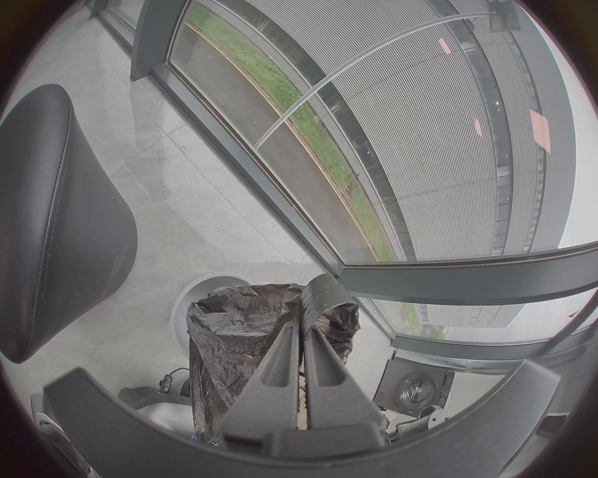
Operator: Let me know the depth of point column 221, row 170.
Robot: Estimated at 55.3 cm.
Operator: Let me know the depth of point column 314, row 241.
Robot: Estimated at 78.1 cm.
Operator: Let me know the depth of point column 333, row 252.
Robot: Estimated at 86.6 cm.
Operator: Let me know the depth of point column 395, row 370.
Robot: Estimated at 148.4 cm.
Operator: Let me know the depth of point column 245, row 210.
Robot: Estimated at 61.0 cm.
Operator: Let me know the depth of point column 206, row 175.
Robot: Estimated at 51.6 cm.
